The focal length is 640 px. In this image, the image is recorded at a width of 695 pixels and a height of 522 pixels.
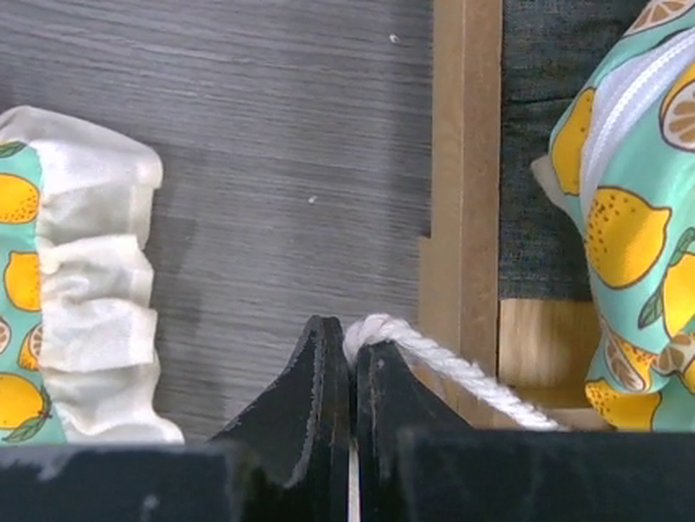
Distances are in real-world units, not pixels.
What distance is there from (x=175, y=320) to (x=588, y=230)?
19.0 cm

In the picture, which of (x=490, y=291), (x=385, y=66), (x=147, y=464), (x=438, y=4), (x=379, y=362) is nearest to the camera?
(x=147, y=464)

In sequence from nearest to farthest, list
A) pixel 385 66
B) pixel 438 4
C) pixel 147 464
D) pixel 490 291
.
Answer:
pixel 147 464 → pixel 490 291 → pixel 438 4 → pixel 385 66

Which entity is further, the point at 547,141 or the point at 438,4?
the point at 438,4

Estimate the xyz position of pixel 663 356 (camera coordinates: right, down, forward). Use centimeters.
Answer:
(6.8, 2.1, 13.6)

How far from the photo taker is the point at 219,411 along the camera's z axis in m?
0.268

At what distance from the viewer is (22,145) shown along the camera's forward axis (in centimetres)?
22.2

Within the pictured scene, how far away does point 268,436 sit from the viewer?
0.079m

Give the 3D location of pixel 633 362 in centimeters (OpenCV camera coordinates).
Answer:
(5.6, 2.0, 12.4)

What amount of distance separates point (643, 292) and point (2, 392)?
207 mm

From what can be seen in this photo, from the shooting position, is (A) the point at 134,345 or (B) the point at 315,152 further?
(B) the point at 315,152

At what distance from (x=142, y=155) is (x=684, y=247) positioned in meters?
0.181

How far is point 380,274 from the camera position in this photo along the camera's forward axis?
263 mm

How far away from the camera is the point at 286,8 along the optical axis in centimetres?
25.6

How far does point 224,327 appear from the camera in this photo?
266 millimetres

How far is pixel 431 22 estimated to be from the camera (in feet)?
0.836

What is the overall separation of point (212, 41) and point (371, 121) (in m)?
0.071

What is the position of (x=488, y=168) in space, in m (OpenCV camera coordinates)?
(0.036, -0.023, 0.161)

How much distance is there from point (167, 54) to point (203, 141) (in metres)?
0.037

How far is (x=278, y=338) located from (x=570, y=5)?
164 mm

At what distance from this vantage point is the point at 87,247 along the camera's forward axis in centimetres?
22.9

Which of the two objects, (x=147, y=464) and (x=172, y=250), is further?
(x=172, y=250)

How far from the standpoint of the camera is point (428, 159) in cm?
25.9
